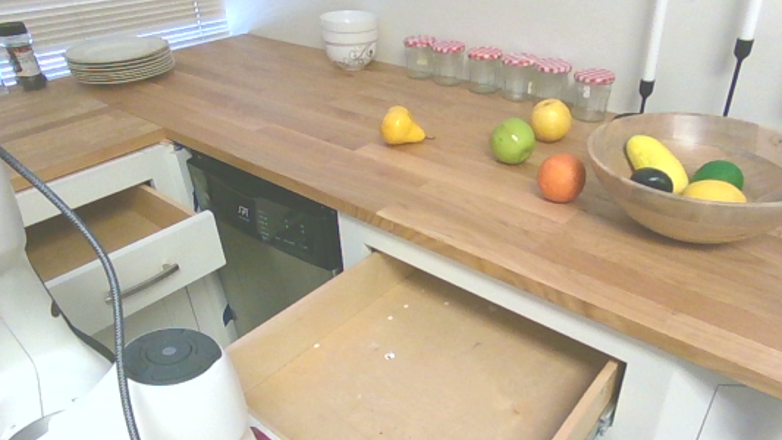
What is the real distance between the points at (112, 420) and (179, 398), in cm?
4.5
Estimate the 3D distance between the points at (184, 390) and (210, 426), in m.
0.040
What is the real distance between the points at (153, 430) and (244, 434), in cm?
9.3
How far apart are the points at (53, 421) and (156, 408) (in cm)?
8.0
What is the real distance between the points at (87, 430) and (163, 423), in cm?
4.8
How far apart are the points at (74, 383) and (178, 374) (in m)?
0.115
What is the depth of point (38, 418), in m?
0.413
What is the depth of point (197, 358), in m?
0.424
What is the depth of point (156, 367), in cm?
40.9
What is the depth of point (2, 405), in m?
0.428
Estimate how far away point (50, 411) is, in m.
0.420
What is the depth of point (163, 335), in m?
0.443
